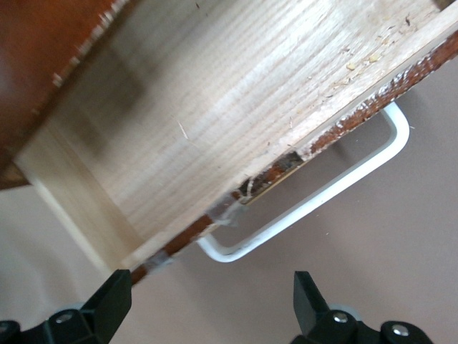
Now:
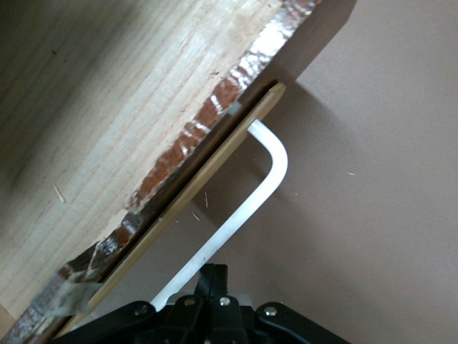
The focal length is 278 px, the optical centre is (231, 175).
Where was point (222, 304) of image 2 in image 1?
on the gripper
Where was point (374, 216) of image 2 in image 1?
[426, 166]
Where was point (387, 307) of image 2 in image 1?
[420, 245]
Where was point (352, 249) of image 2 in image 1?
[399, 193]
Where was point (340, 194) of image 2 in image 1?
hidden
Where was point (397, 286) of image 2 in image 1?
[433, 228]
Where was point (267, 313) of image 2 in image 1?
on the gripper
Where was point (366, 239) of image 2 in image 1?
[414, 185]
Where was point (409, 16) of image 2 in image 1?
out of view
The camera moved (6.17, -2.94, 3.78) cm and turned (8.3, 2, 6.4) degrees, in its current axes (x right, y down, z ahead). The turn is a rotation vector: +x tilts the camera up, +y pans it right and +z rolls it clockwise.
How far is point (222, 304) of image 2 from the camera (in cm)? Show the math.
Match in image 1: it moves with the camera, so can't triangulate
Depth by eye ≈ 11.4 cm
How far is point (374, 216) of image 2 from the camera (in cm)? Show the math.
Match in image 1: (426, 166)
Lens distortion: small
Without the rotation = (426, 166) rotated by (-8.3, -2, -6.4) degrees = (412, 185)
Parallax in x = 412 − 374 = 38 px
Pixels from centre = 412 − 231 = 181 px
Depth = (focal length × move right − pixels from centre × move ahead) / parallax = (278 × 6.17 − 181 × 3.78) / 38 = (1715.26 − 684.18) / 38 = 1031.08 / 38 = 27.1 cm
